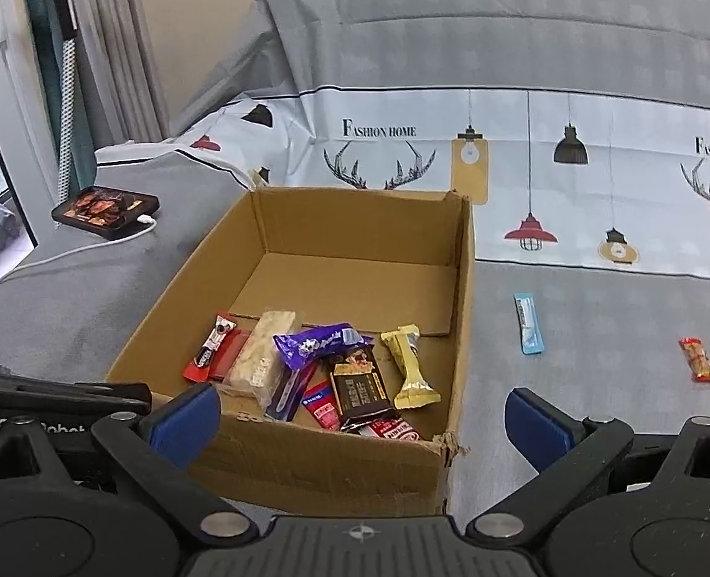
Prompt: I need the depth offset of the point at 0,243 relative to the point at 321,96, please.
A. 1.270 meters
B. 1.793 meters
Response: A

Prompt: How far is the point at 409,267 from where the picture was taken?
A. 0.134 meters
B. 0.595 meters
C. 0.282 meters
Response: B

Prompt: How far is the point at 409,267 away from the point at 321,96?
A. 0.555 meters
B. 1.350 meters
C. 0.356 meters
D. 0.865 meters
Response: C

